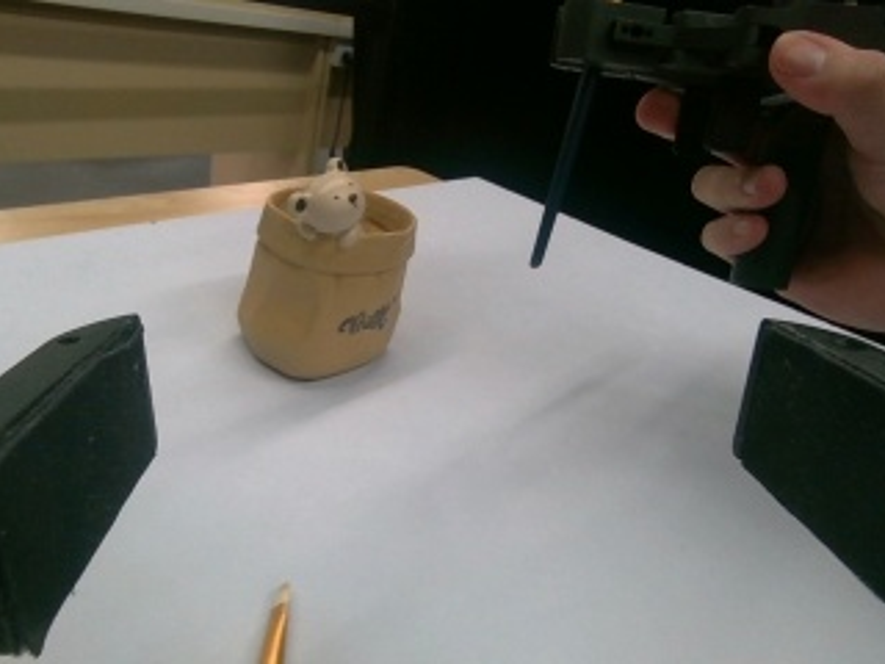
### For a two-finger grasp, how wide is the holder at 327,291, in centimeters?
7.6 cm

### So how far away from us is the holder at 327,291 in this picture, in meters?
0.275 m

